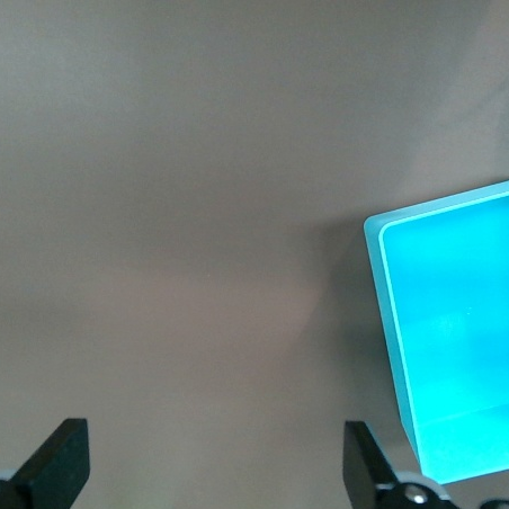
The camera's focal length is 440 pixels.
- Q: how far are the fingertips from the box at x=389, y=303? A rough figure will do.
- Roughly 34 centimetres.
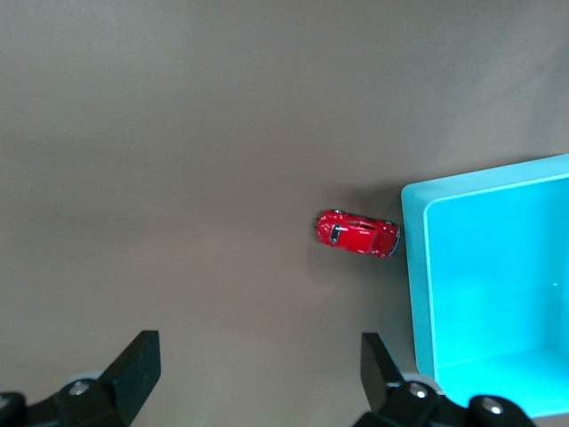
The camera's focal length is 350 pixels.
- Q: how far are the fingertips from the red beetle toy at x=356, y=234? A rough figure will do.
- Roughly 29 centimetres.
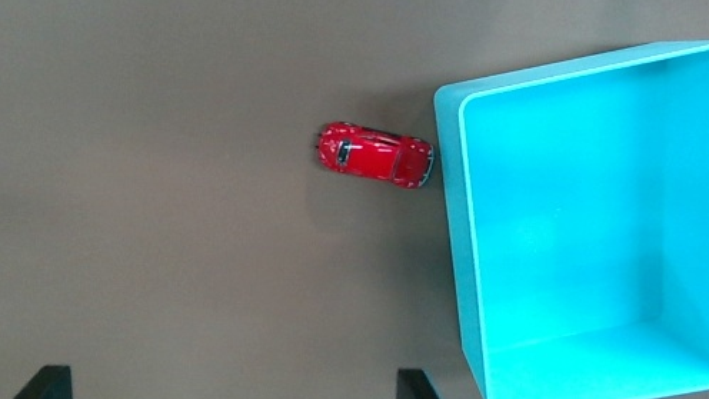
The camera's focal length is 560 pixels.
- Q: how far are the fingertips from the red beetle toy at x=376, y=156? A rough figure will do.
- Roughly 37 centimetres.
